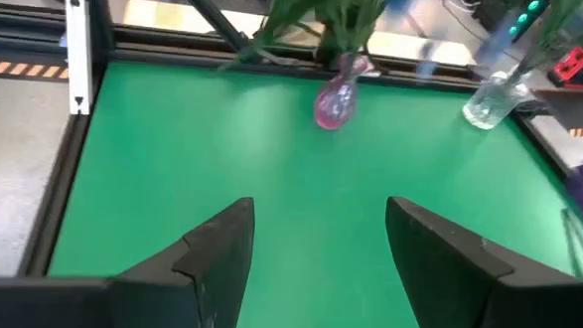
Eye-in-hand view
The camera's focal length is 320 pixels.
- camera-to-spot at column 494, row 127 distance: 59.4 cm
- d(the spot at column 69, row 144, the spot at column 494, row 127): 67.4 cm
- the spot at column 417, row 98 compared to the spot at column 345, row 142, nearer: the spot at column 345, row 142
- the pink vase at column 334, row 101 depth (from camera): 44.4 cm
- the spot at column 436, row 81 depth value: 61.7 cm
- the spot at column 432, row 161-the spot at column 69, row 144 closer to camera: the spot at column 69, row 144
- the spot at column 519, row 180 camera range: 52.2 cm
